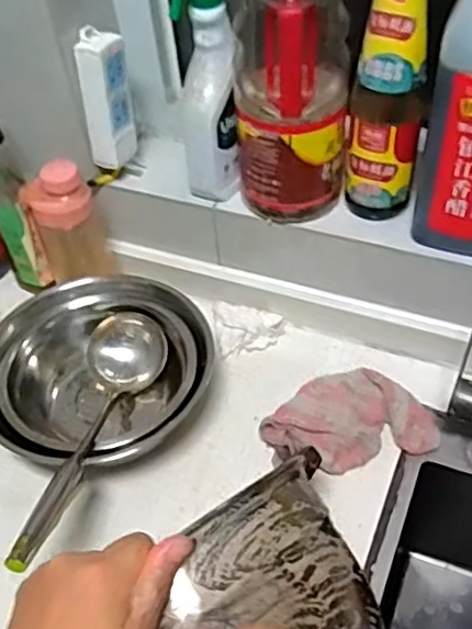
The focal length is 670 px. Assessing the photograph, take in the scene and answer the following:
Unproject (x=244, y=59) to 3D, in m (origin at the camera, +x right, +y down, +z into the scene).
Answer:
(0.008, -0.235, 0.663)

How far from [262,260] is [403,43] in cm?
29.4

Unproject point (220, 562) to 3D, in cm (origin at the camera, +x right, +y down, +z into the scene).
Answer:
(-0.9, 14.3, 36.8)

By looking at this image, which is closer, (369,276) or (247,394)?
(247,394)

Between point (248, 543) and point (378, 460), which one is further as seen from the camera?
point (378, 460)

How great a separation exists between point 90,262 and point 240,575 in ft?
1.681

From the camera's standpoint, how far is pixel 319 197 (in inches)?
28.50

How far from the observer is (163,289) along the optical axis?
739mm

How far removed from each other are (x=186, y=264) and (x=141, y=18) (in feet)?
0.880

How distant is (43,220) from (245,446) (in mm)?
323

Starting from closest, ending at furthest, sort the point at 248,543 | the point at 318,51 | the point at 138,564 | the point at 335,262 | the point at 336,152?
the point at 138,564
the point at 248,543
the point at 318,51
the point at 336,152
the point at 335,262

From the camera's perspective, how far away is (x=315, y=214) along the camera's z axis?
0.746m

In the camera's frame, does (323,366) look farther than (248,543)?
Yes

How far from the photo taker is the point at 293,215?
0.741 metres

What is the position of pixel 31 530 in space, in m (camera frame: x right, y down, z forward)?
(-0.163, 0.172, 0.516)

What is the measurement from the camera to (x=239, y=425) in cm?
71.3

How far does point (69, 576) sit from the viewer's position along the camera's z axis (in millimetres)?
328

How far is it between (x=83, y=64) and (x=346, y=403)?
0.435 m

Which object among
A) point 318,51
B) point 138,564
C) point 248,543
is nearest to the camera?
point 138,564

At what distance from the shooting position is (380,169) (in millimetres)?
688

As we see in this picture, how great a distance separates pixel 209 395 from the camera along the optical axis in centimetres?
75.7

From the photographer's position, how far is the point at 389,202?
71.3 cm

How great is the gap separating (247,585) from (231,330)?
441 millimetres
